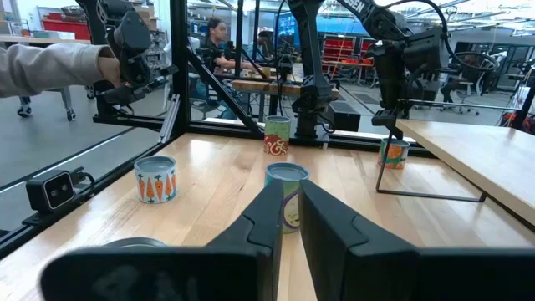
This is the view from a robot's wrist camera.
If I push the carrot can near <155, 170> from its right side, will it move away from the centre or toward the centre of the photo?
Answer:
Away from the centre
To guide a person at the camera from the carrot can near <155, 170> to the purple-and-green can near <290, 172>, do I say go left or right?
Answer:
Right
